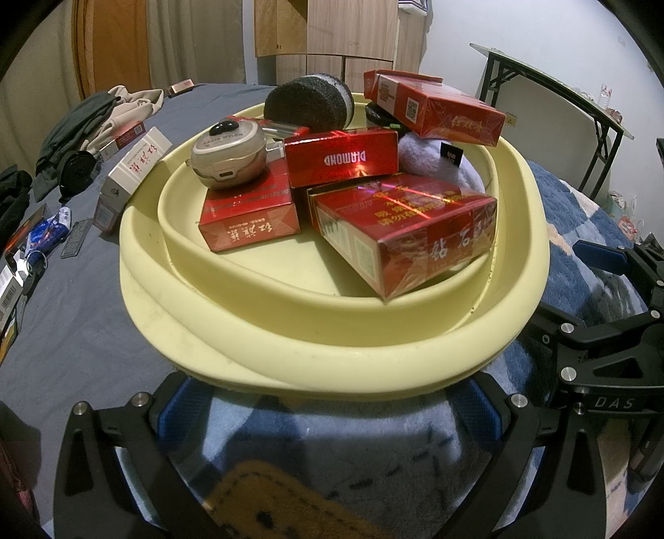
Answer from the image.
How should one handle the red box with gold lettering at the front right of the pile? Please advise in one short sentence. It should be grasped gently by its opposite sides so that the cardboard is not crushed and the neighbouring items are not dislodged.
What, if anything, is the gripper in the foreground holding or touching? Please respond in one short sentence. The jaws at the bottom of the picture are positioned at the near rim of the pale yellow basin, although it is not clear whether they are gripping it.
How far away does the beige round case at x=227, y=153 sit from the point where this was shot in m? 0.110
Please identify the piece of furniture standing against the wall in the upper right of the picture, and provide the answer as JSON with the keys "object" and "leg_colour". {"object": "table", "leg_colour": "black"}
